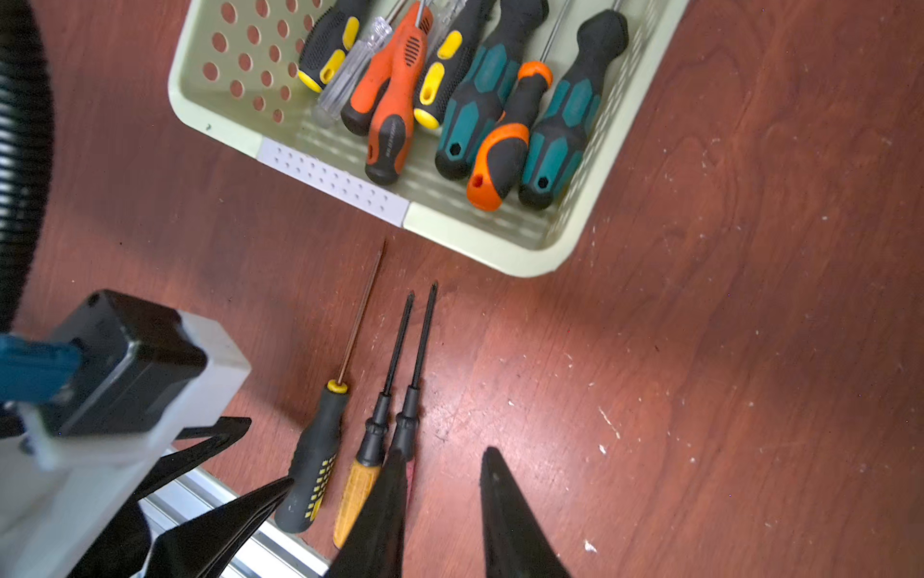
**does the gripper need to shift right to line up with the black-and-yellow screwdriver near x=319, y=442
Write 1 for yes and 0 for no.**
0

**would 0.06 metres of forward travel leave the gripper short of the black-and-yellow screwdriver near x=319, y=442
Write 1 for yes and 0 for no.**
1

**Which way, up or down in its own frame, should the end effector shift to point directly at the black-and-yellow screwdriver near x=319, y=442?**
down

